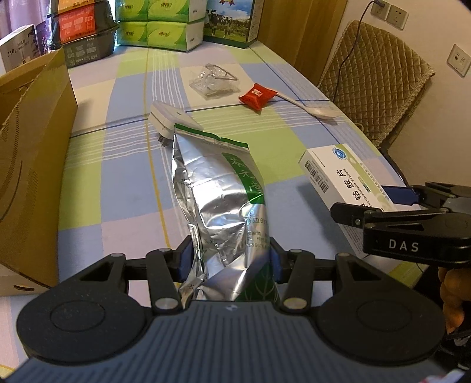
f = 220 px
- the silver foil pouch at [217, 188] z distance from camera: 14 centimeters.
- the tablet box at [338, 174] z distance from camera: 20 centimeters.
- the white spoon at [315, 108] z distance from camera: 38 centimeters.
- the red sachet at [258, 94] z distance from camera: 36 centimeters.
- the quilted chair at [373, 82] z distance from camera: 64 centimeters.
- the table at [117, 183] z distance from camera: 24 centimeters.
